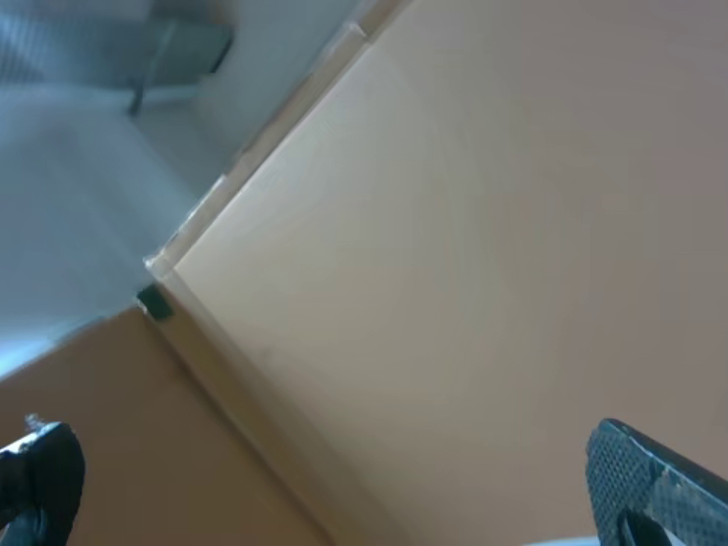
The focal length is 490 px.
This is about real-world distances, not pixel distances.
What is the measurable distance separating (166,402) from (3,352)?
5.390ft

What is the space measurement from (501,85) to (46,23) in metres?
1.822

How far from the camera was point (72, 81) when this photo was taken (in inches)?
76.32

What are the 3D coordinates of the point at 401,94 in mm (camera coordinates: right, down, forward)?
(43, -209, 581)

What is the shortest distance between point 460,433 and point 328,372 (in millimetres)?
208

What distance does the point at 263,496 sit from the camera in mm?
723

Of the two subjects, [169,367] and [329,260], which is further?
[169,367]

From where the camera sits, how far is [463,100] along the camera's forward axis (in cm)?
55.4

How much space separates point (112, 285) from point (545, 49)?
2.267 m

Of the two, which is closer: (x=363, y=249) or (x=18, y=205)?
(x=363, y=249)

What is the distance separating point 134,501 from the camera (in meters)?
0.610

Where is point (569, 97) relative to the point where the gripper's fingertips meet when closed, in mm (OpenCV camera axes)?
(213, -211, 412)

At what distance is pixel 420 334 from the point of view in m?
0.664

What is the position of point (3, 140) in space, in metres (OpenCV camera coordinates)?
(-1.715, -0.632, 2.235)

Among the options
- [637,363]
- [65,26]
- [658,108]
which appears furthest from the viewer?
[65,26]

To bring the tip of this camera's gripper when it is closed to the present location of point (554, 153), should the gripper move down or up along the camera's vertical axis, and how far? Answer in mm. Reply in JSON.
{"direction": "up", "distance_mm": 160}

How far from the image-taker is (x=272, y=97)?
7.944ft

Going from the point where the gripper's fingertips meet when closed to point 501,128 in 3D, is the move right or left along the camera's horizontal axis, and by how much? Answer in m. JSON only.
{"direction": "right", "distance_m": 0.155}

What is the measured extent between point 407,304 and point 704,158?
0.354 m

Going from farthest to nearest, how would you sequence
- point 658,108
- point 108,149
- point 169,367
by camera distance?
point 108,149 → point 169,367 → point 658,108

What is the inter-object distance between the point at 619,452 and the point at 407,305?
0.573 meters

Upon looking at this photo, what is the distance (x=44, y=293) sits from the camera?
2.068m

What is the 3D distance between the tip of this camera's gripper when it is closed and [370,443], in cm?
69.7

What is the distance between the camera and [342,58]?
608mm

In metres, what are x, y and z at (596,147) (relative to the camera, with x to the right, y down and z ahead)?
(0.237, -0.128, 0.513)

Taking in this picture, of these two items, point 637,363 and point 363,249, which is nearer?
point 637,363

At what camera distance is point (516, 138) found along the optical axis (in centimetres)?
54.1
